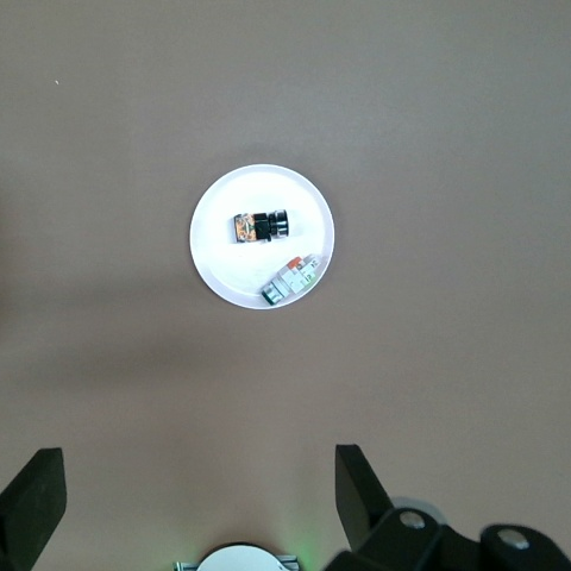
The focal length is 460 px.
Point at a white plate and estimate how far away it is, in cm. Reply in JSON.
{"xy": [236, 270], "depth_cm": 61.0}
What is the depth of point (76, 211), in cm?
59.7
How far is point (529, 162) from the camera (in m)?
0.586
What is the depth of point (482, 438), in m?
0.660
